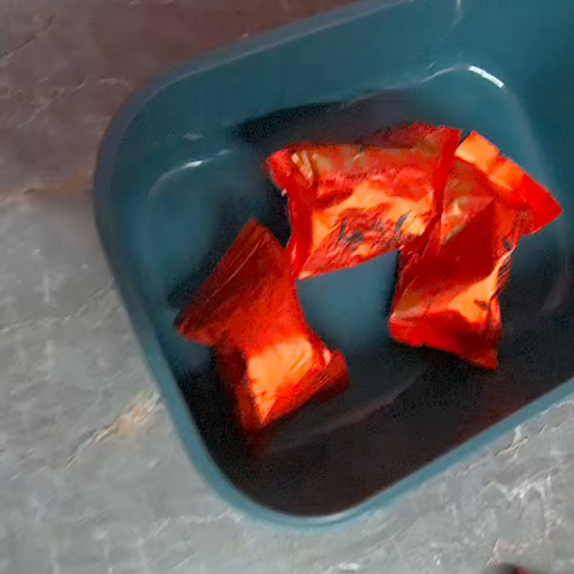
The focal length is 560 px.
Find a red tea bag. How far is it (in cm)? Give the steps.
Location: (359, 192)
Edge pixels: (362, 144), (387, 251)
Span in the image = sqrt((387 - 362)^2 + (251 - 144)^2) = 110 px
True span: about 4.6 cm
Distance from the camera = focal length * true span / span in the image = 560 * 4.6 / 110 = 23.4 cm
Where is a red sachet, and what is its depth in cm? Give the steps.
Location: (242, 316)
Edge pixels: (217, 265), (295, 408)
Span in the image = sqrt((295 - 217)^2 + (408 - 265)^2) = 163 px
True span: about 6.4 cm
Distance from the camera = focal length * true span / span in the image = 560 * 6.4 / 163 = 22.0 cm
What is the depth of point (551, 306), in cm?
29.6
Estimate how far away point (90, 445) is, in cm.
24.1
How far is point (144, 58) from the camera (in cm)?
26.0
